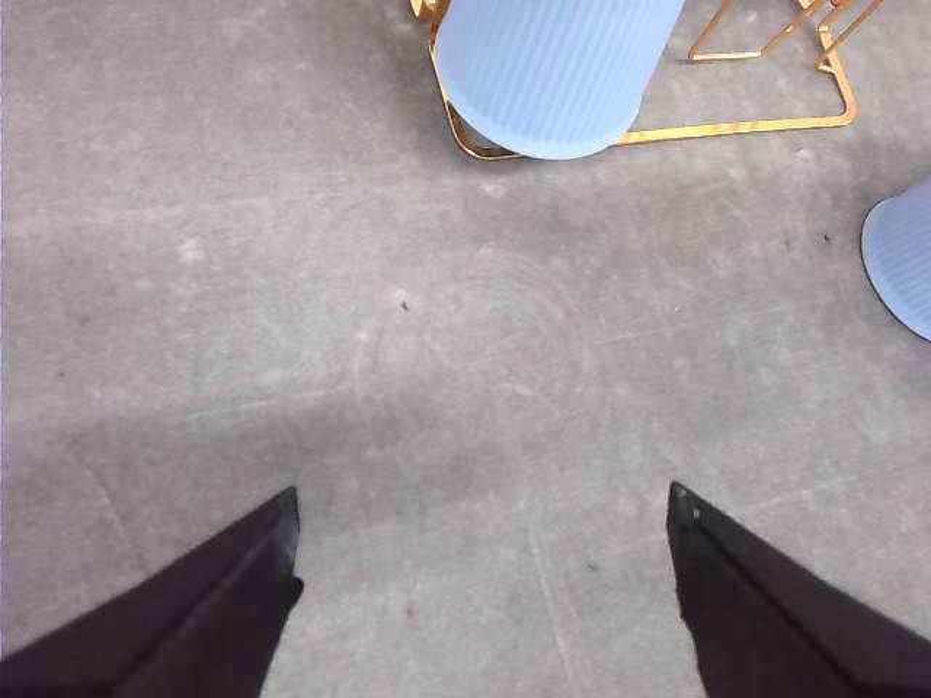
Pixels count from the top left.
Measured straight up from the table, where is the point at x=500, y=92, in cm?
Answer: 5.8
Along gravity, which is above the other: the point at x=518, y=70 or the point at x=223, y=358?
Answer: point at x=518, y=70
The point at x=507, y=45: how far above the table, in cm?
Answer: 7.3
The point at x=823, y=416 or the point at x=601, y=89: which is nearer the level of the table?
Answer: point at x=823, y=416
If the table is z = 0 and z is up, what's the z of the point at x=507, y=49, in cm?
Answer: 7.2
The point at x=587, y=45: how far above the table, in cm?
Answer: 8.7
